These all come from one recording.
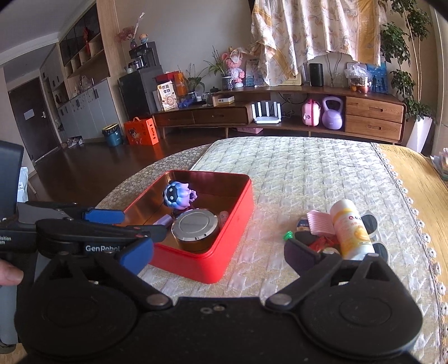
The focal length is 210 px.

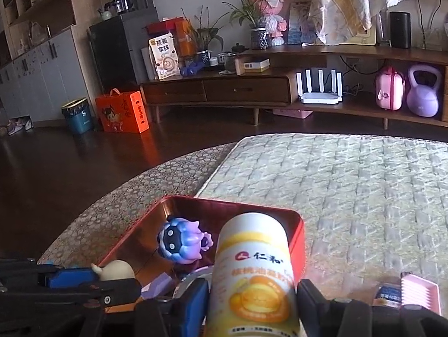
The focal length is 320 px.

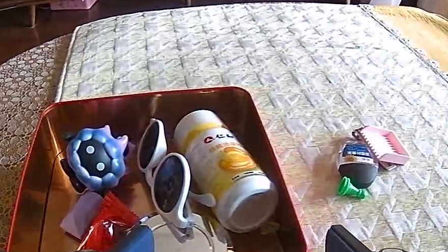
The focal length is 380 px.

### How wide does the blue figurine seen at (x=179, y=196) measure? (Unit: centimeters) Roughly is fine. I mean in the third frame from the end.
6 centimeters

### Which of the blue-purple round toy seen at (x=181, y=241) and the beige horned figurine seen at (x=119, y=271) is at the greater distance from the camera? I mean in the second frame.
The blue-purple round toy

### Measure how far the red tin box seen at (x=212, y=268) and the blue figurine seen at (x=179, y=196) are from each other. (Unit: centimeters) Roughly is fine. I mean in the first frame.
16 centimeters

